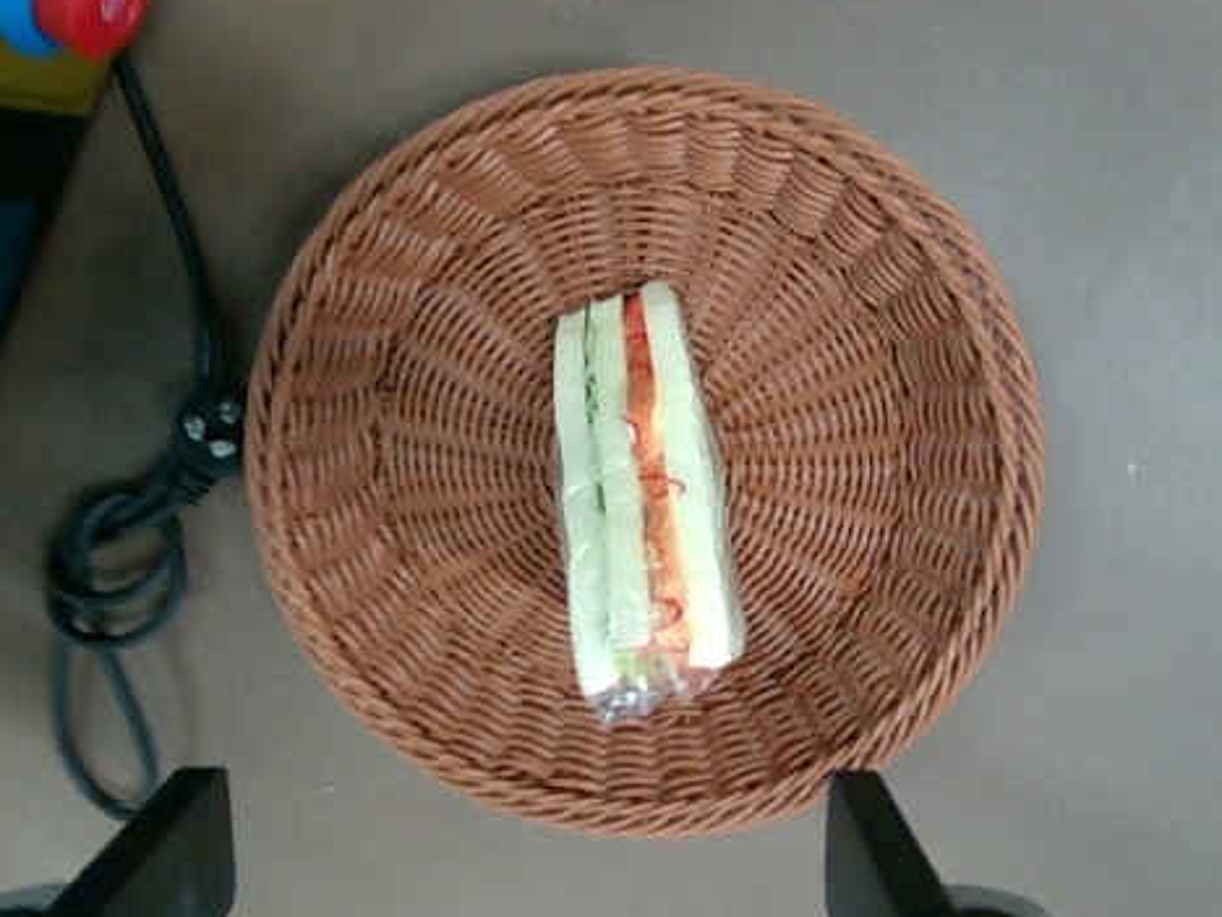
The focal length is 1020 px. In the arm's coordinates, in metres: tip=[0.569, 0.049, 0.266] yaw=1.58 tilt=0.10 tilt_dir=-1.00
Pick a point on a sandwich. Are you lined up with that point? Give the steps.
Sandwich: at (643, 505)
Spot straight below the gripper: (615, 501)
Gap right in the picture ≈ 0.009 m
Gap up in the picture ≈ 0.000 m
Picture right, in the arm's axes = (cos(yaw), sin(yaw)) = (cos(1.58), sin(1.58)) = (-0.009, 1.000)
Picture up, in the arm's axes = (-sin(yaw), cos(yaw)) = (-1.000, -0.009)
Move = gap right × picture right + gap up × picture up = 0.009 × (-0.009, 1.000) + 0.000 × (-1.000, -0.009) = (0.000, 0.009) m
Goal = tip + move = (0.569, 0.049) + (0.000, 0.009) = (0.569, 0.058) m
Length of the move = √(0.000² + 0.009²) = 0.009 m
Lined up (within 0.02 m)? 0.009 < 0.02, so yes
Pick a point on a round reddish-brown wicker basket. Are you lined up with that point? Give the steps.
Round reddish-brown wicker basket: at (372, 340)
Spot straight below the gripper: (615, 501)
Gap right in the picture ≈ -0.101 m
Gap up in the picture ≈ 0.046 m
Picture right, in the arm's axes = (cos(yaw), sin(yaw)) = (cos(1.58), sin(1.58)) = (-0.009, 1.000)
Picture up, in the arm's axes = (-sin(yaw), cos(yaw)) = (-1.000, -0.009)
Move = gap right × picture right + gap up × picture up = -0.101 × (-0.009, 1.000) + 0.046 × (-1.000, -0.009) = (-0.045, -0.101) m
Goal = tip + move = (0.569, 0.049) + (-0.045, -0.101) = (0.524, -0.052) m
Length of the move = √((-0.045)² + (-0.101)²) = 0.111 m
Lined up (within 0.02 m)? 0.111 ≥ 0.02, so no
